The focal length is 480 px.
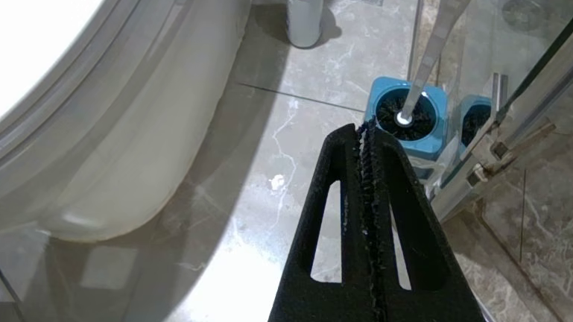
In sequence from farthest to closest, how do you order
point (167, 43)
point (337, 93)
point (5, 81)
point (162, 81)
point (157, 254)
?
1. point (337, 93)
2. point (157, 254)
3. point (162, 81)
4. point (167, 43)
5. point (5, 81)

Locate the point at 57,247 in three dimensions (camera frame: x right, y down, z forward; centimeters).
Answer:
(-33.2, 12.5, 71.2)

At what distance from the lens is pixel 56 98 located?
1.128 ft

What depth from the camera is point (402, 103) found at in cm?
63.6

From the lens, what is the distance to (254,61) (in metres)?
0.83

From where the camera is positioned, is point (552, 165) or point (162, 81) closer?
point (162, 81)

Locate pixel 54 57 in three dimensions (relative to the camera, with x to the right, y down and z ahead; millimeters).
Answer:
(-152, -68, 324)

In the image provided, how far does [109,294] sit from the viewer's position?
0.68 metres

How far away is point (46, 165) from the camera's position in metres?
0.37

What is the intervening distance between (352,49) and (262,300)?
0.45 meters

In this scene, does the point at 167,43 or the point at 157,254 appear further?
the point at 157,254

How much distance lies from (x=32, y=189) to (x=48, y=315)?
363 mm

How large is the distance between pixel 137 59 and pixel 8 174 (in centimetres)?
13.6

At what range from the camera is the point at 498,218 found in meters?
0.70

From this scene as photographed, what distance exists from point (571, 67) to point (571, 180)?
0.49m

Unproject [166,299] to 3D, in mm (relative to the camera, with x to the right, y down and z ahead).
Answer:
(-167, 192, 680)

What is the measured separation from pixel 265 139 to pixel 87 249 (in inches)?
12.13

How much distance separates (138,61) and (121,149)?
16.0 cm

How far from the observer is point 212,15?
682 millimetres

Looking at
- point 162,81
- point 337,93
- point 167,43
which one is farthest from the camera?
point 337,93

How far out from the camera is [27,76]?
1.043 ft

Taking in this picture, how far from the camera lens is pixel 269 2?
2.900 ft

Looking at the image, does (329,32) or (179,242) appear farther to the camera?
(329,32)
